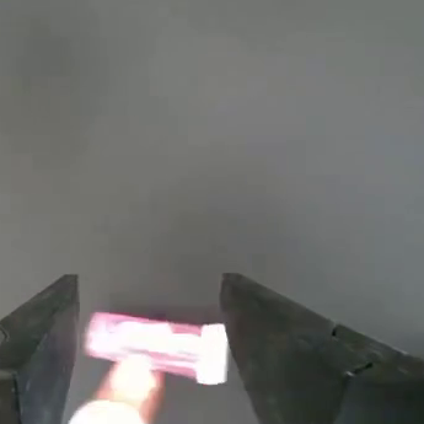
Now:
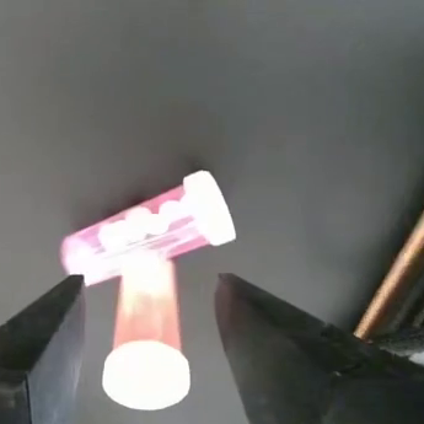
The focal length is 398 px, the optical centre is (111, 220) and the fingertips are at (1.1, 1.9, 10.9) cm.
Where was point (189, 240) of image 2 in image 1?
[183, 366]
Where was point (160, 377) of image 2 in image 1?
out of view
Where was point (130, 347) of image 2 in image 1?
[112, 401]
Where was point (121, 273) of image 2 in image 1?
[120, 360]
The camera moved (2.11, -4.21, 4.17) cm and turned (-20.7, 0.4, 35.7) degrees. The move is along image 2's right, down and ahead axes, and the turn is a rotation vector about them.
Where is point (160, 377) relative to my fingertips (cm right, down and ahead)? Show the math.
Match in image 1: out of view, so can't triangulate
Estimated depth ≈ 12.2 cm
Right of the camera = (x - centre x) * depth / focal length = (160 - 111) * 12.2 / 398 = 1.5 cm
Down from the camera = (y - centre y) * depth / focal length = (377 - 220) * 12.2 / 398 = 4.8 cm
Offset = (right, down, depth) - fingertips = (1.5, 4.8, 12.2) - (1.1, 1.9, 10.9) = (0.4, 2.9, 1.3) cm
If I closed now, would that point be between the fingertips? no
